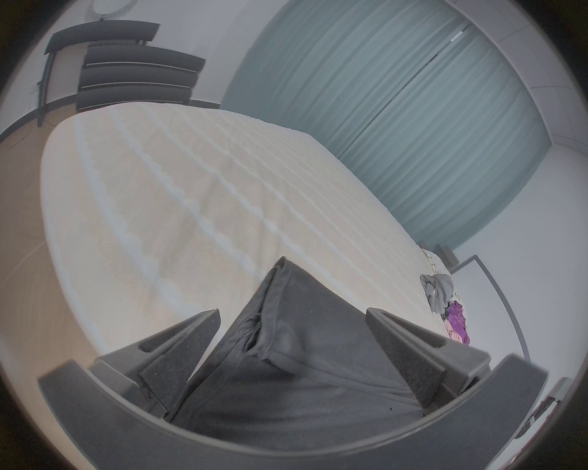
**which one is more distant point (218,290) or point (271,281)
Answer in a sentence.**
Of point (218,290) and point (271,281), the one sitting further away is point (271,281).

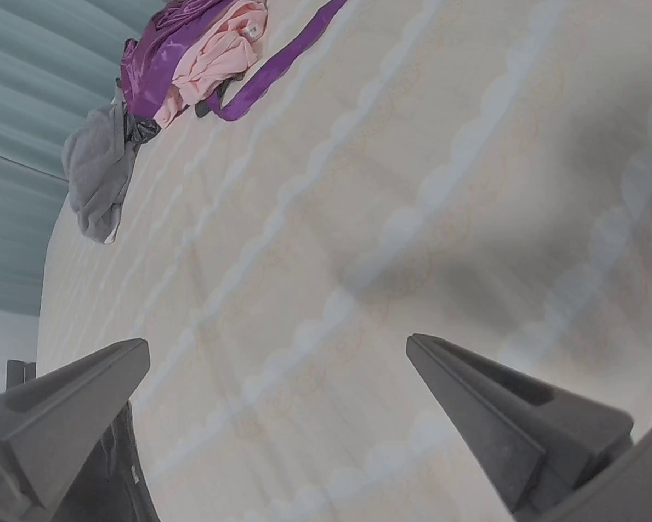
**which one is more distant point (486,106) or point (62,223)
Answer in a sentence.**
Of point (486,106) and point (62,223), the one sitting further away is point (62,223).

